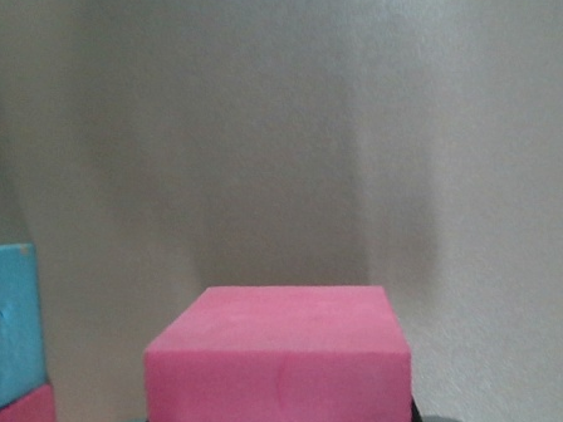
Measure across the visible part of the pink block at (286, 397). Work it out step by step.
Real size ≈ 5.7 cm
Edge pixels: (147, 397), (410, 397)
Apparent size = 410 − 147 = 263 px
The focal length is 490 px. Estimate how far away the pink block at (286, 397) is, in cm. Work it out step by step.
Distance from the camera = focal length × real size ÷ apparent size = 490 × 5.7 ÷ 263 = 10.6 cm
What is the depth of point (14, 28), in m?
0.211
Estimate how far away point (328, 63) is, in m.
0.201
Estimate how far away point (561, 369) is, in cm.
19.5
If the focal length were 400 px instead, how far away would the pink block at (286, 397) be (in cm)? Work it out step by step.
Distance from the camera = focal length × real size ÷ apparent size = 400 × 5.7 ÷ 263 = 8.7 cm
